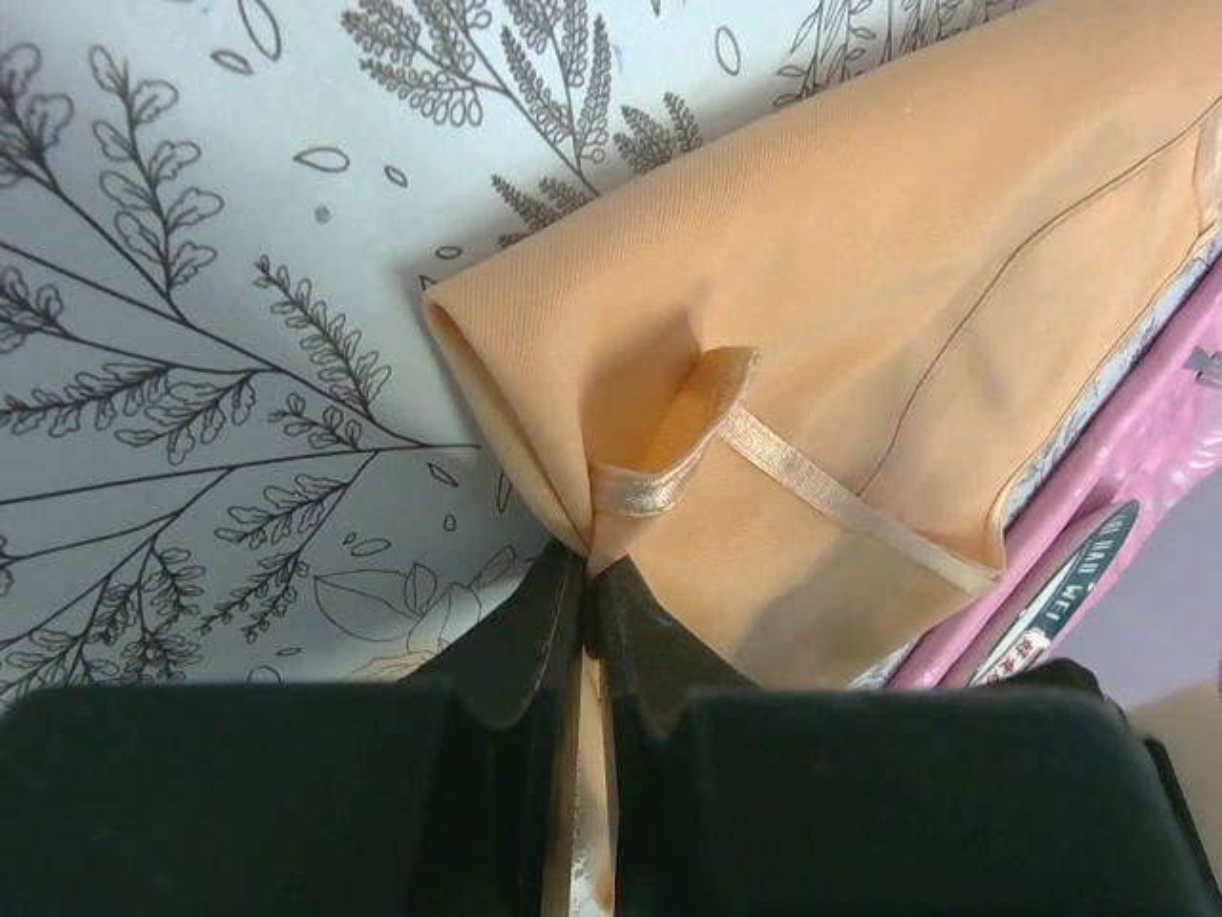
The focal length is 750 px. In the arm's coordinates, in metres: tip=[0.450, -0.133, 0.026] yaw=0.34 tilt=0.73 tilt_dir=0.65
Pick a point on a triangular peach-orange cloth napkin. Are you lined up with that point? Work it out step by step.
Triangular peach-orange cloth napkin: at (774, 377)
Spot straight below the gripper: (577, 545)
Gap right in the image ≈ 0.052 m
Gap up in the image ≈ 0.021 m
Image right, in the arm's axes = (cos(yaw), sin(yaw)) = (cos(0.34), sin(0.34)) = (0.943, 0.333)
Image up, in the arm's axes = (-sin(yaw), cos(yaw)) = (-0.333, 0.943)
Move = gap right * image right + gap up * image up = 0.052 * (0.943, 0.333) + 0.021 * (-0.333, 0.943) = (0.042, 0.037) m
Target = tip + move = (0.450, -0.133) + (0.042, 0.037) = (0.492, -0.096) m
Distance to move = sqrt(0.042^2 + 0.037^2) = 0.056 m
Lined up (within 0.02 m)? 0.056 >= 0.02, so no
